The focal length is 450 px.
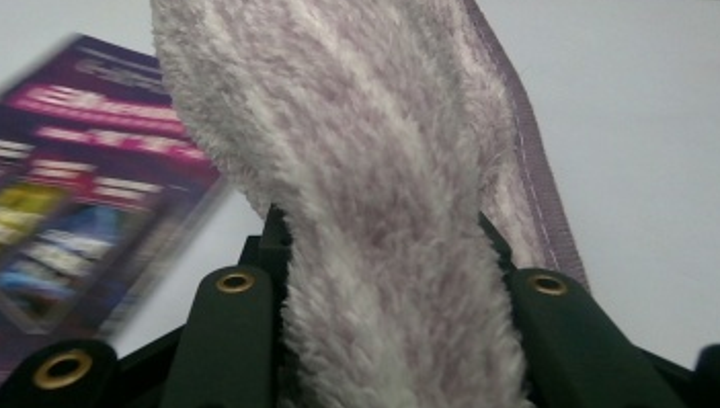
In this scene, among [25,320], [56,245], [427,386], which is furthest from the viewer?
[56,245]

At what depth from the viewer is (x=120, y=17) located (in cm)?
37.0

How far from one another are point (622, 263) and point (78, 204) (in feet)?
0.86

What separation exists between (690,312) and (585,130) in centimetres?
11.4

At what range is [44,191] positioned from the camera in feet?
0.74

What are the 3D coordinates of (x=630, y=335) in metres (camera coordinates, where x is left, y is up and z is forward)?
(-0.106, -0.052, 0.182)

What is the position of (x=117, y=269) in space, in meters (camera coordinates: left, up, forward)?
(0.109, -0.030, 0.193)

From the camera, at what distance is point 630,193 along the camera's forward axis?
23.1 centimetres

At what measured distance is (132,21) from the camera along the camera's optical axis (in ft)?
1.20

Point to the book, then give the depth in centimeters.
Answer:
(19, 189), 22.6 centimeters

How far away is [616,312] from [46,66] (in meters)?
0.37

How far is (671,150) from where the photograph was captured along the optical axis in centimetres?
25.0

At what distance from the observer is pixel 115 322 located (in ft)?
0.59

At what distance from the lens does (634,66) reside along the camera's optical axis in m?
0.30

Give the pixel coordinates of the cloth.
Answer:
[345, 107]

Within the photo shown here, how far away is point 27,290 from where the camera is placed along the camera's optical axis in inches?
7.34

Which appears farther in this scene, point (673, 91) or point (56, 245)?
point (673, 91)

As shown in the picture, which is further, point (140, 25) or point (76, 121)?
point (140, 25)

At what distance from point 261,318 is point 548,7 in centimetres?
38.1
